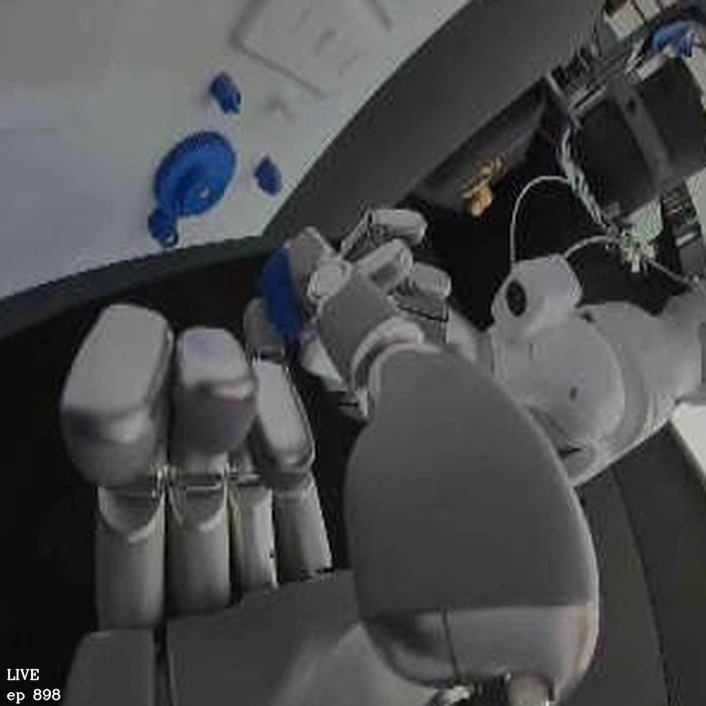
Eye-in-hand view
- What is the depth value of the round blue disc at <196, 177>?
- 18.3 cm
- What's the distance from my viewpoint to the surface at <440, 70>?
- 30.3 cm
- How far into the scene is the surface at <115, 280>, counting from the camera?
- 22.7 cm
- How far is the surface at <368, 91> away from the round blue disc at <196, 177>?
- 16.6 cm
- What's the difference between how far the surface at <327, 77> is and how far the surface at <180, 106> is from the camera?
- 5.7 cm
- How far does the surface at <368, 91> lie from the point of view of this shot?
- 25.6 cm
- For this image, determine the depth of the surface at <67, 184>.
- 12.3 cm
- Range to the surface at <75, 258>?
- 16.6 cm
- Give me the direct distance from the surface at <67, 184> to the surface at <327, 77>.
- 17.8 cm
